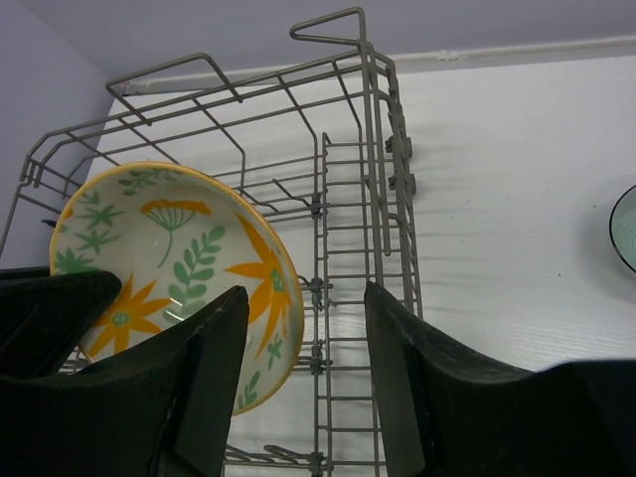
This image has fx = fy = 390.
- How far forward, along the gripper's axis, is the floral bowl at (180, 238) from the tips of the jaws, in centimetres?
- Around 5.2 centimetres to go.
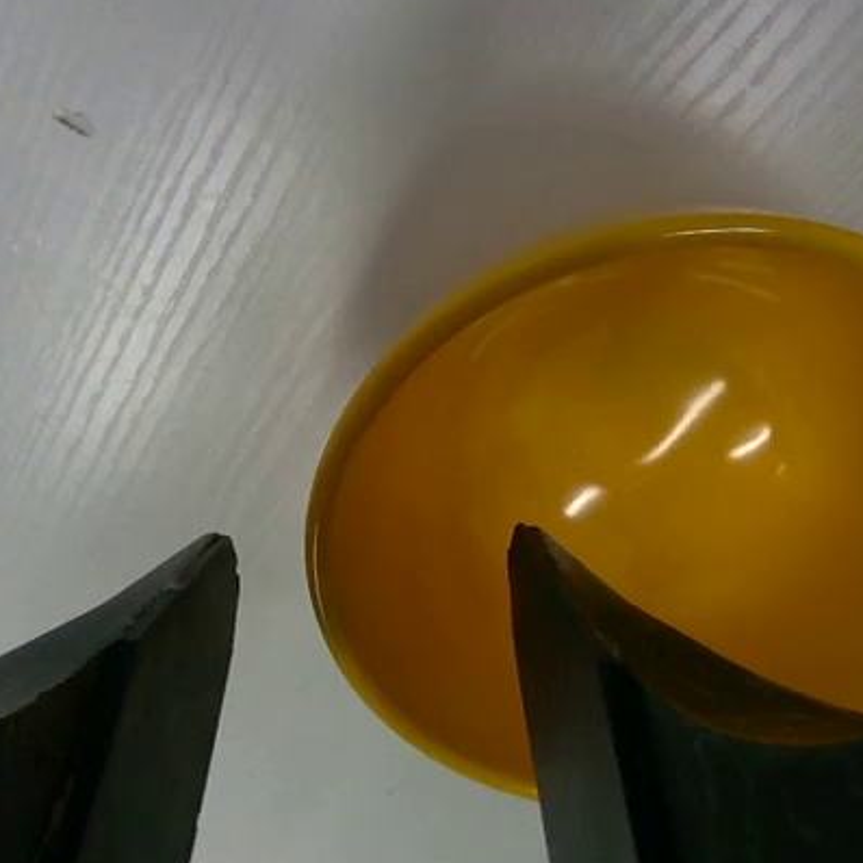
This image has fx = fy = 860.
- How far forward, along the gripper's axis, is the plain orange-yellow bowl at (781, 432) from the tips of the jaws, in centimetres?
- Around 2.9 centimetres to go.
